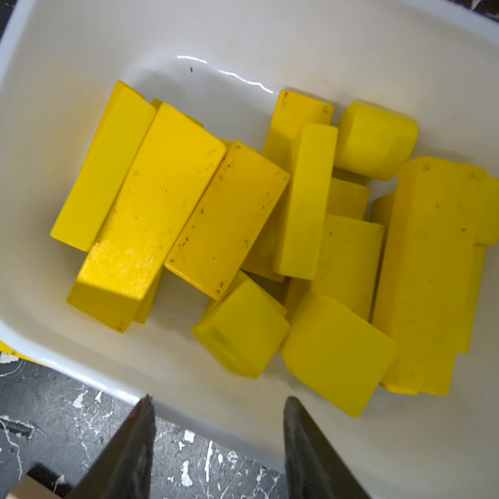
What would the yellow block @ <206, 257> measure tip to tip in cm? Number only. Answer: 5.8
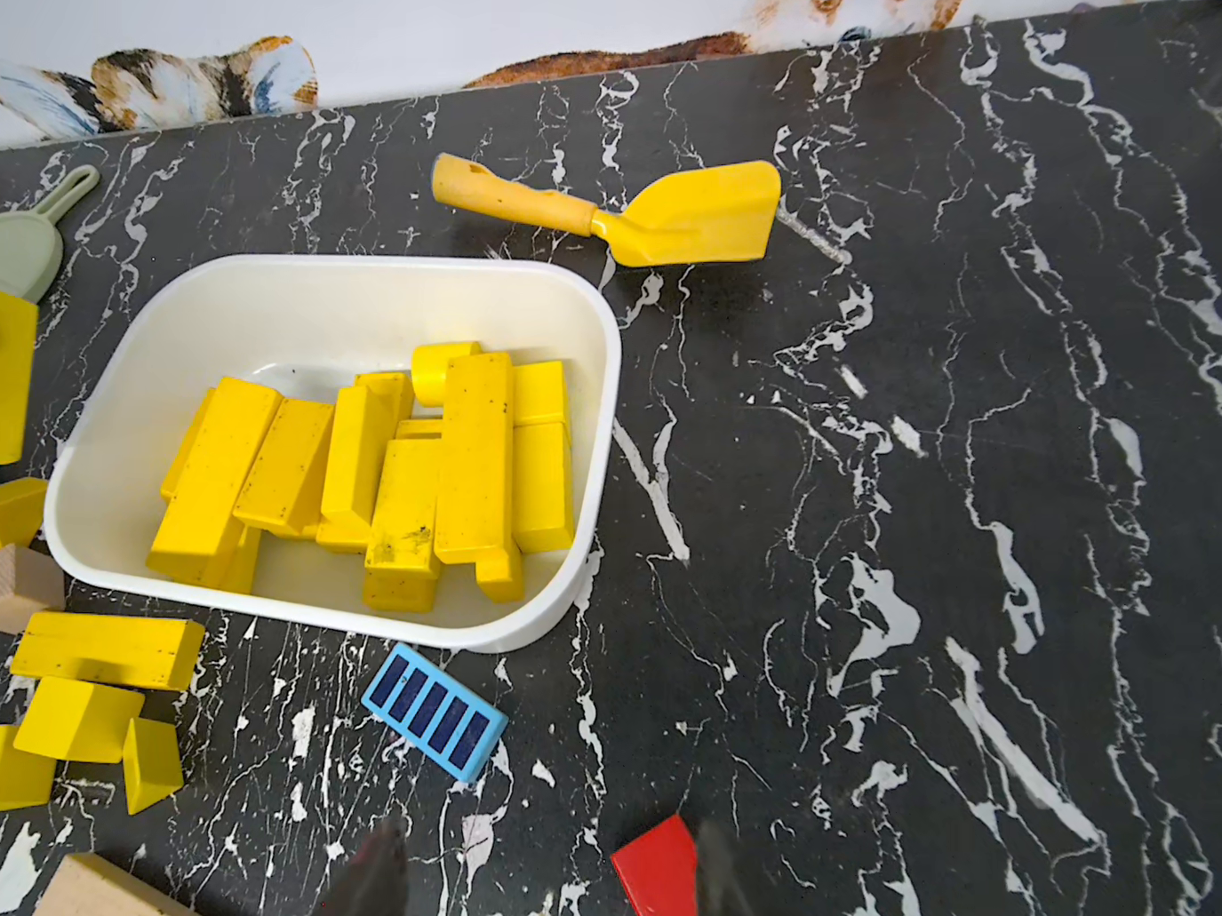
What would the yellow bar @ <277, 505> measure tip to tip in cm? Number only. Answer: 6.0
